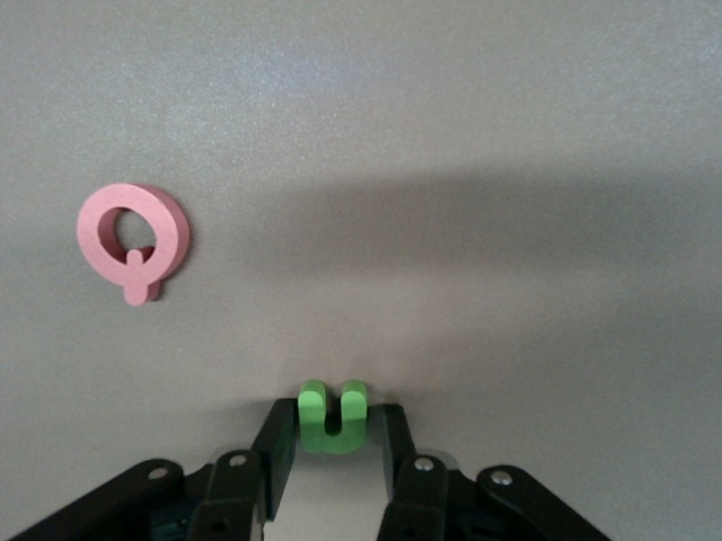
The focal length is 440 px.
Prompt: How distant is pixel (x=306, y=136) from pixel (x=14, y=184) in m?
Response: 0.096

Prompt: Give me the depth of pixel (x=306, y=136). Report lengths in m.
Response: 0.133

Prompt: Quick one: depth of pixel (x=245, y=291) in m?
Response: 0.146

